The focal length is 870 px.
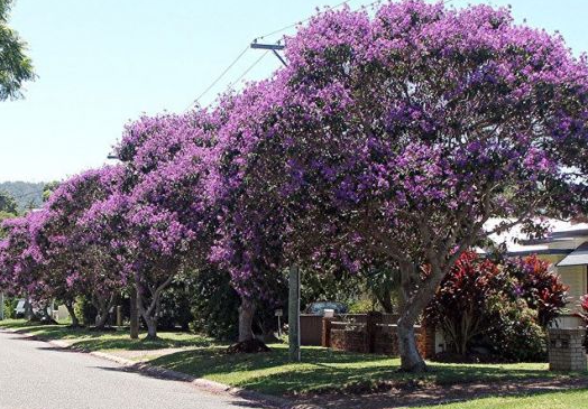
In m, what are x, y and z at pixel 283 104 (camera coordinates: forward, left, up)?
(16.95, 0.21, 1.95)

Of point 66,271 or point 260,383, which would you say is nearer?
point 260,383

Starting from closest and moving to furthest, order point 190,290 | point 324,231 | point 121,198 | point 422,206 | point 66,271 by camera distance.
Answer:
point 422,206 < point 324,231 < point 121,198 < point 190,290 < point 66,271

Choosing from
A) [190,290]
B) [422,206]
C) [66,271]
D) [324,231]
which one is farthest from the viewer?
[66,271]

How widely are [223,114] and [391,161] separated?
16.1 meters

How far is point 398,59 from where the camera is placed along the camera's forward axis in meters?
16.8

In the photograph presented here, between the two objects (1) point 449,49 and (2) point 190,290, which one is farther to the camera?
(2) point 190,290

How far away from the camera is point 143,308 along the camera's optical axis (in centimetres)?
3830

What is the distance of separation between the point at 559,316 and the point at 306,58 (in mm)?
11476

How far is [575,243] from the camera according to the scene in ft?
91.2

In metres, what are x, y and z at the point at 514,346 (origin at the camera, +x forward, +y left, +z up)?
(23.09, -5.81, -3.76)

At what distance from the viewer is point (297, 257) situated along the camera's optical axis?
66.8 ft

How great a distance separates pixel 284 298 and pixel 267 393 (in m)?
14.6

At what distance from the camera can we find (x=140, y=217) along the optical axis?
1179 inches

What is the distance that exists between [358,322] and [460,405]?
44.9ft

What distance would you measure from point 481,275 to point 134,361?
12.2 m

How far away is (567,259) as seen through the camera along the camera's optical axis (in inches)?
1046

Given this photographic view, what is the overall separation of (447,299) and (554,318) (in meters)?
3.28

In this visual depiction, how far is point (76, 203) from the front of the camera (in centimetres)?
4348

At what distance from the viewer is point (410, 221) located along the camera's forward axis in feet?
60.2

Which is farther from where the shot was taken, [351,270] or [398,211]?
[351,270]

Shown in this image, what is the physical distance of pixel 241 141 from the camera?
716 inches

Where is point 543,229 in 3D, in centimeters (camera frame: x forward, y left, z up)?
(1928, -548, -54)
